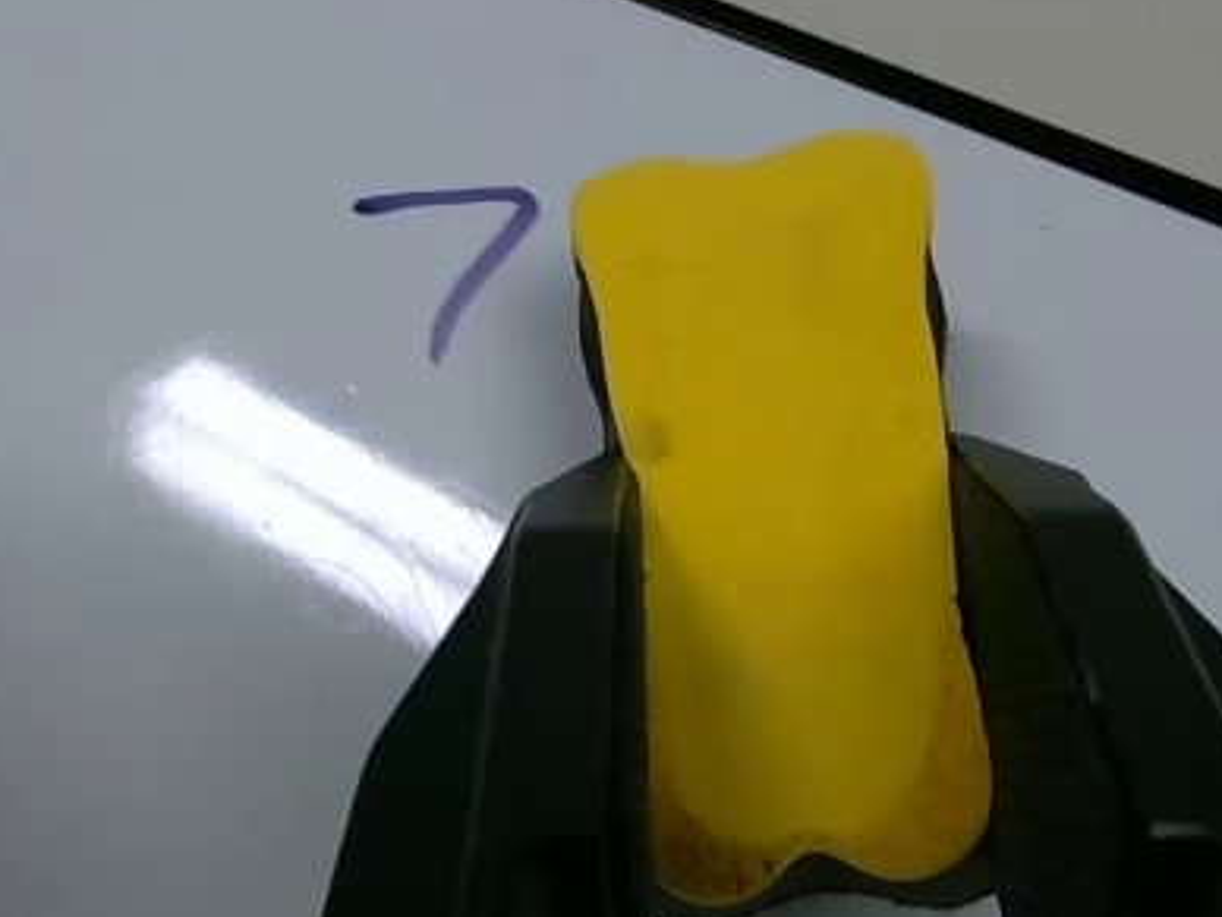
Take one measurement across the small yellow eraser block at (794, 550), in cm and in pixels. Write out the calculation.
True size ≈ 5.9 cm
Edge pixels: (746, 164), (833, 852)
Apparent size = √((833 - 746)² + (852 - 164)²) = 693 px
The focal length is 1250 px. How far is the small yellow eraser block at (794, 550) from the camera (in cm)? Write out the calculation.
Depth = focal length × true size / apparent size = 1250 × 5.9 / 693 = 10.6 cm
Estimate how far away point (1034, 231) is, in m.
0.135
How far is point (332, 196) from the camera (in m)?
0.145
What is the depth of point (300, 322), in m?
0.140
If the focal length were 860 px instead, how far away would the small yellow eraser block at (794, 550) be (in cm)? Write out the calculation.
Depth = focal length × true size / apparent size = 860 × 5.9 / 693 = 7.3 cm
